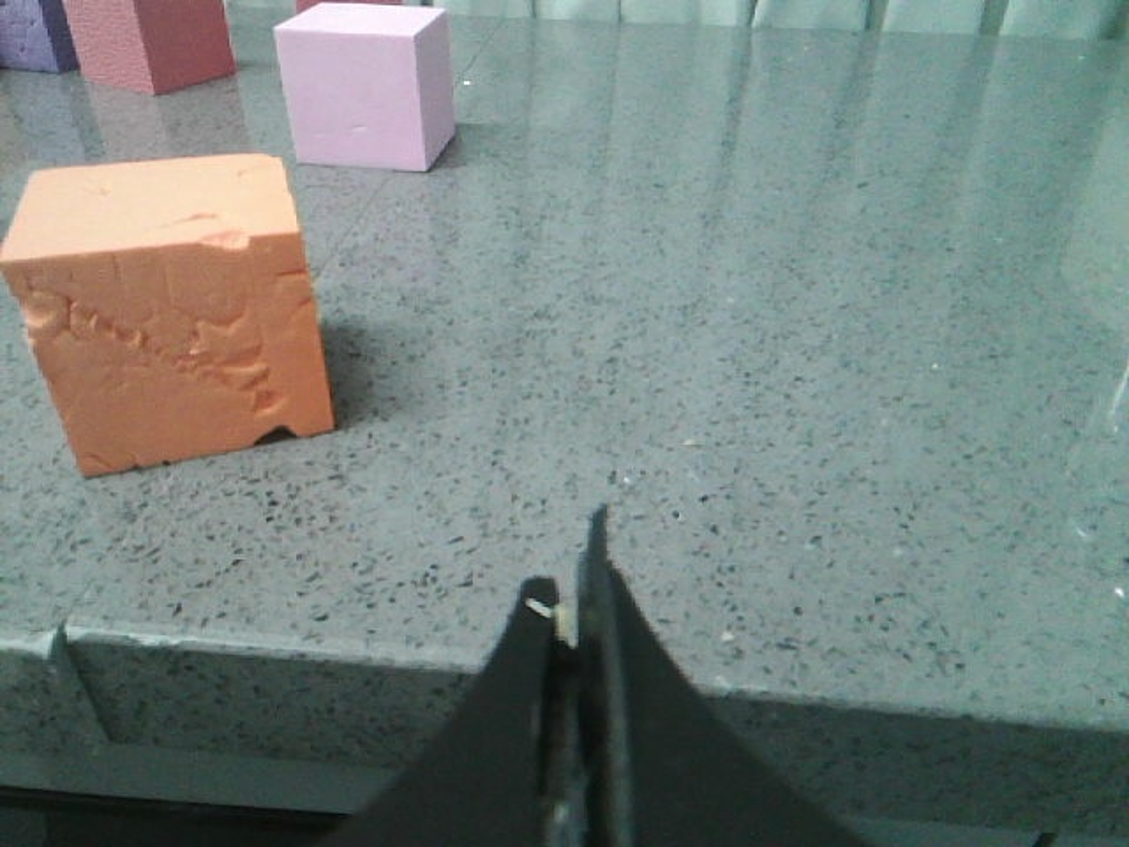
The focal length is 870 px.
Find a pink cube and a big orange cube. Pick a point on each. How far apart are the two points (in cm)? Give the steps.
Pink cube: pixel (366, 69), depth ≈ 38.2 cm
Big orange cube: pixel (159, 274), depth ≈ 20.0 cm
Offset across the image ≈ 11.6 cm
Depth offset = 38.2 - 20.0 = 18.2 cm
Distance = √(offset across the image² + depth offset²) = √(11.6² + 18.2²) = 21.6 cm
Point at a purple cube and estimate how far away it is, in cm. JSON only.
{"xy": [37, 43], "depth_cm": 52.3}
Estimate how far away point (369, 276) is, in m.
0.317
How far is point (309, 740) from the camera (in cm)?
18.8
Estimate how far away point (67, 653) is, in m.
0.182
